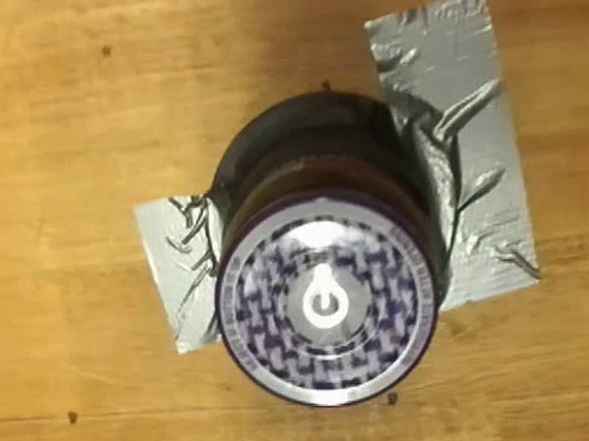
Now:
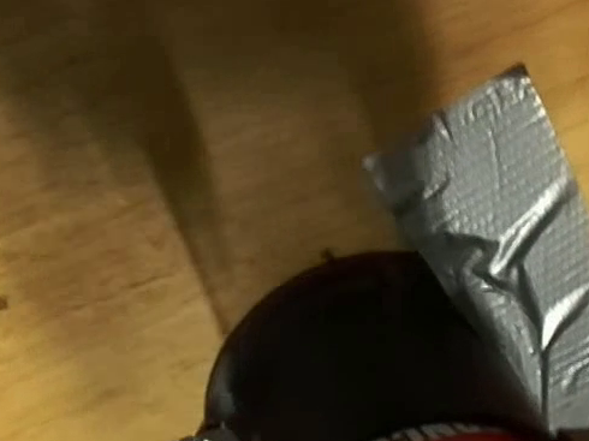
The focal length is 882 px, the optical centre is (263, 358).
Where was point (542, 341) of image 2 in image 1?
[459, 202]
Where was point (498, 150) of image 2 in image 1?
[455, 43]
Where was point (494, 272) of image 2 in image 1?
[436, 134]
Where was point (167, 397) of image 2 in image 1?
[191, 159]
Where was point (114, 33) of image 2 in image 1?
out of view
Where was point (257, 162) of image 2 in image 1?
[297, 3]
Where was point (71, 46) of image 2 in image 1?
out of view
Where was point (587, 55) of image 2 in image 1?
out of view
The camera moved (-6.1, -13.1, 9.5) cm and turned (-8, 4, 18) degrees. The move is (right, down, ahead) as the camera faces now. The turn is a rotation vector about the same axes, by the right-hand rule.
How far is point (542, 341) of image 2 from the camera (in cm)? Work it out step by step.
In image 1: (459, 202)
Lens distortion: small
With the camera's turn undone = (459, 202) rotated by (8, -4, -18) degrees = (324, 30)
Parallax in y = 30 - 341 = -311 px
Pixels from centre = 30 - 358 = -328 px
Depth = (focal length * move down - pixels from centre * move ahead) / parallax = (882 * (-13.1) - (-328) * 9.5) / (-311) = (-11554.2 - (-3116)) / (-311) = -8438.2 / (-311) = 27.1 cm
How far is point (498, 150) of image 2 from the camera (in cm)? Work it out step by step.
In image 1: (455, 43)
Lens distortion: small
With the camera's turn undone = (455, 43) rotated by (8, -4, -18) degrees = (271, -137)
Parallax in y = -137 - 150 = -287 px
Pixels from centre = -137 - 358 = -495 px
Depth = (focal length * move down - pixels from centre * move ahead) / parallax = (882 * (-13.1) - (-495) * 9.5) / (-287) = (-11554.2 - (-4702.5)) / (-287) = -6851.7 / (-287) = 23.9 cm
